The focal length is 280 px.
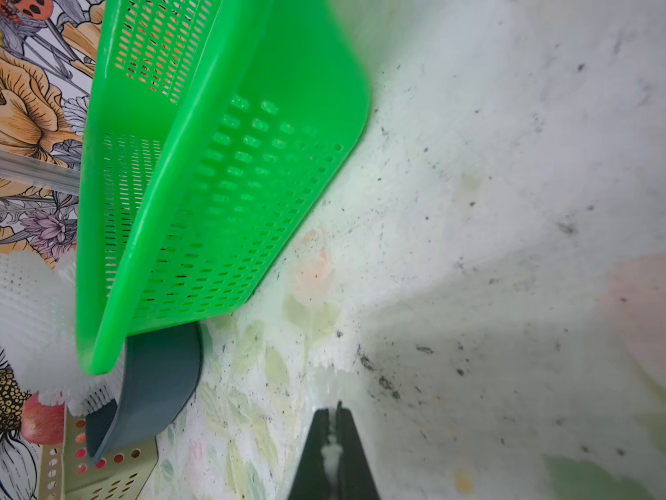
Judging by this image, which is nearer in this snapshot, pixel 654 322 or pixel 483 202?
pixel 654 322

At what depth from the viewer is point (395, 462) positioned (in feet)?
0.422

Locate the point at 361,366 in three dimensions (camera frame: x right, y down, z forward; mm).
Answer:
(15, 59, 149)

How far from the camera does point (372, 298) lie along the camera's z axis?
150 millimetres

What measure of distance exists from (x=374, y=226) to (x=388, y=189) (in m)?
0.020

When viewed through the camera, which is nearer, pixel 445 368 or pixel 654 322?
pixel 654 322

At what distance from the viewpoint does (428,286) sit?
13.0cm

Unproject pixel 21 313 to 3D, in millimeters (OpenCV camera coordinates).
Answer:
(-247, 47, 220)

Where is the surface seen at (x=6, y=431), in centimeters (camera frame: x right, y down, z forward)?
(-57.6, 29.7, 48.0)

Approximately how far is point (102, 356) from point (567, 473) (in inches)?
7.87

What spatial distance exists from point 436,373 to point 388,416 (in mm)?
34

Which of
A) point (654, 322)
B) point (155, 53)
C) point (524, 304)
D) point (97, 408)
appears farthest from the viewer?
point (155, 53)

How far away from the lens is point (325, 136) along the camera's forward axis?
0.470 feet

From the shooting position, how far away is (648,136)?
0.295 feet

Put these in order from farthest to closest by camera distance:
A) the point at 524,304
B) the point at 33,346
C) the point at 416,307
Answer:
the point at 33,346 > the point at 416,307 > the point at 524,304

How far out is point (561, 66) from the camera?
0.355 ft

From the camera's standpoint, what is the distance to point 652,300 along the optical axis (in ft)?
0.275

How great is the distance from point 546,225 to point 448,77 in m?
0.080

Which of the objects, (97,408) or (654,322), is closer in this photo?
(654,322)

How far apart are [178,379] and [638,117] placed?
31.2 centimetres

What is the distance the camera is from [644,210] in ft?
0.289

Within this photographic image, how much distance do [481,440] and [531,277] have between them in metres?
0.062

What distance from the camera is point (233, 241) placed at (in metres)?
0.156
